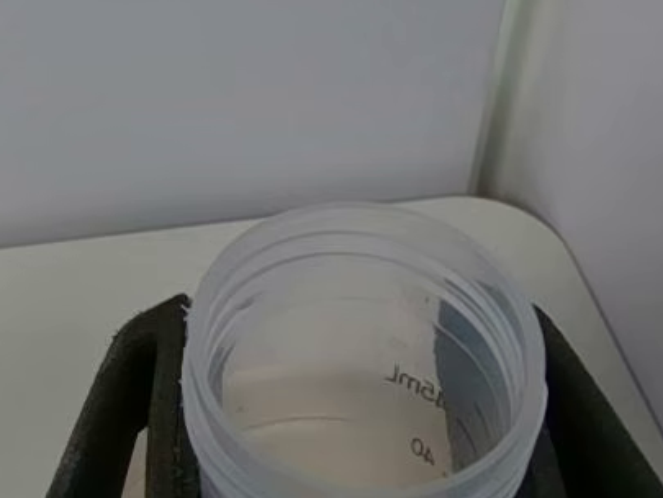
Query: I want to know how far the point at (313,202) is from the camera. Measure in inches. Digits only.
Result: 12.9
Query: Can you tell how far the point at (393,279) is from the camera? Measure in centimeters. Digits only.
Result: 11.5
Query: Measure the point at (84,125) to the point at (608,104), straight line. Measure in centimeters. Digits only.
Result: 13.4
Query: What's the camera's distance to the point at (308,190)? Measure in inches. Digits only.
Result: 12.7
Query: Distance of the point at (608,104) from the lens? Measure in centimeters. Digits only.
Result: 26.7
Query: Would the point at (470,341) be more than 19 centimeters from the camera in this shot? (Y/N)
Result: N.
